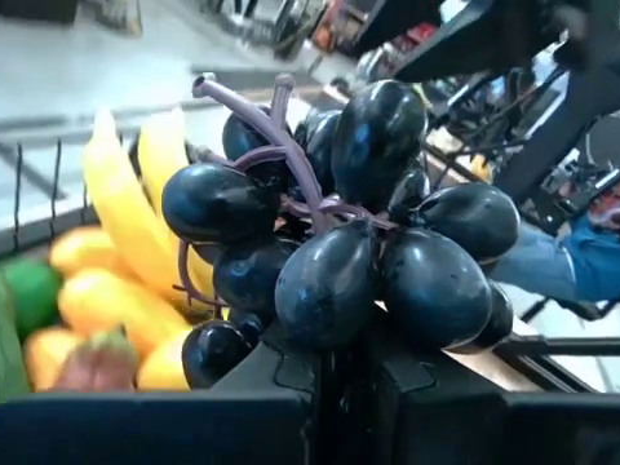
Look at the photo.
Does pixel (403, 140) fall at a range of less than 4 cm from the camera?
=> no
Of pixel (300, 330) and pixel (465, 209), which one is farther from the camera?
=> pixel (465, 209)
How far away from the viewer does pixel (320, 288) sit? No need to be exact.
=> about 8 cm
